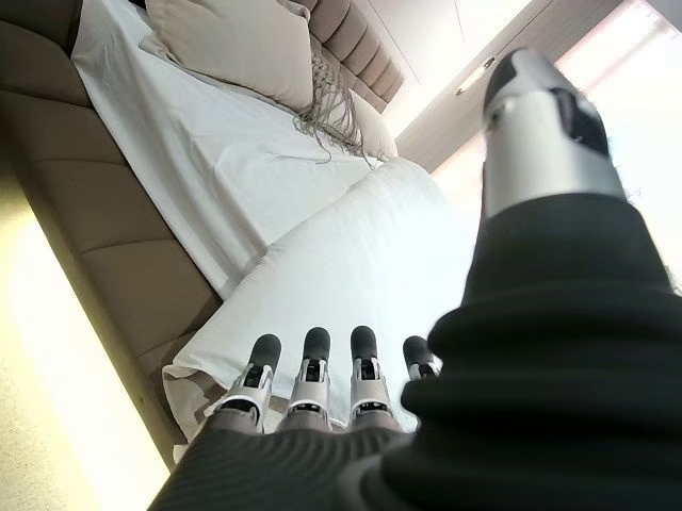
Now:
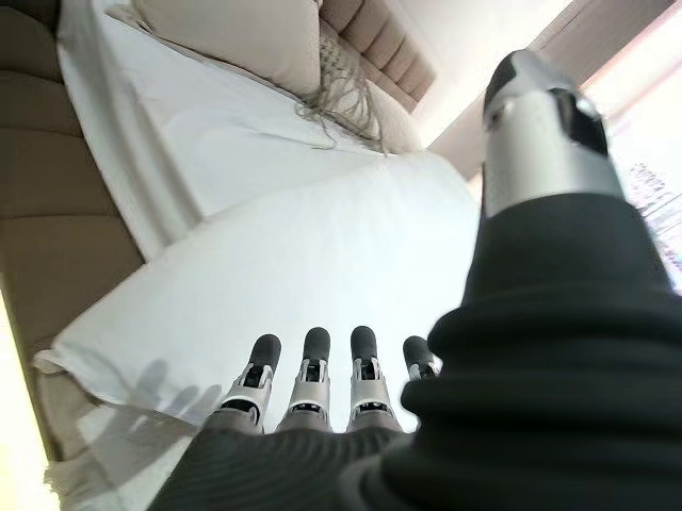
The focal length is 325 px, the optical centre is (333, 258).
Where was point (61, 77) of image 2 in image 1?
[90, 102]
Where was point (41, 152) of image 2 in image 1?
[100, 184]
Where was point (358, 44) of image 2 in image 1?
[339, 53]
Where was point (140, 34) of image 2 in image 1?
[170, 66]
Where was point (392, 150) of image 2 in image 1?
[370, 153]
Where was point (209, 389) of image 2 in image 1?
hidden
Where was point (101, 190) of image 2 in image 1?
[156, 216]
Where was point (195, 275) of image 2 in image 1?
[283, 295]
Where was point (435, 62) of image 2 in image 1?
[403, 65]
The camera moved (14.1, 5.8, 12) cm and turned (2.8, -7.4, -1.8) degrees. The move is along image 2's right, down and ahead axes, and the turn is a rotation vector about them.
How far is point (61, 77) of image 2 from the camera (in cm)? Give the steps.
Same point in image 1: (90, 102)
Lens distortion: small
With the camera's turn undone = (90, 102) rotated by (-2.8, 7.4, 1.8) degrees = (158, 126)
Shift in x = 158 - 61 = 97 px
Pixels from centre = 158 - 333 = -175 px
Depth = (focal length * move right - pixels from centre * move ahead) / shift = (325 * 14.1 - (-175) * 12) / 97 = (4582.5 - (-2100)) / 97 = 6682.5 / 97 = 68.9 cm
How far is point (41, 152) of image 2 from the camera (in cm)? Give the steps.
Same point in image 1: (100, 184)
Lens distortion: small
With the camera's turn undone = (100, 184) rotated by (-2.8, 7.4, 1.8) degrees = (162, 200)
Shift in x = 162 - 41 = 121 px
Pixels from centre = 162 - 333 = -171 px
Depth = (focal length * move right - pixels from centre * move ahead) / shift = (325 * 14.1 - (-171) * 12) / 121 = (4582.5 - (-2052)) / 121 = 6634.5 / 121 = 54.8 cm
